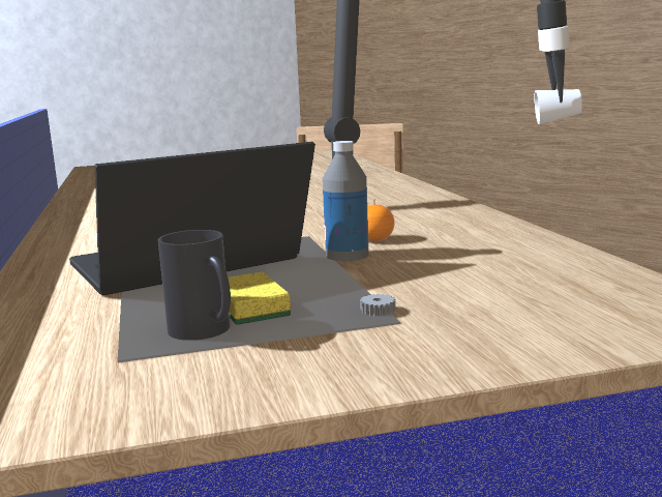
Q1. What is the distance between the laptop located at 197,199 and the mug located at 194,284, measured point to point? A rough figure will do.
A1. The distance is about 21 centimeters.

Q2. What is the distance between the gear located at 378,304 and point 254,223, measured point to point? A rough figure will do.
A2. The distance is about 27 centimeters.

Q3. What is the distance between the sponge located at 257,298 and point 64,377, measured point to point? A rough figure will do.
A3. The distance is about 23 centimeters.

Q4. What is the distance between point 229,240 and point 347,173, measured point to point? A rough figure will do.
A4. The distance is about 20 centimeters.

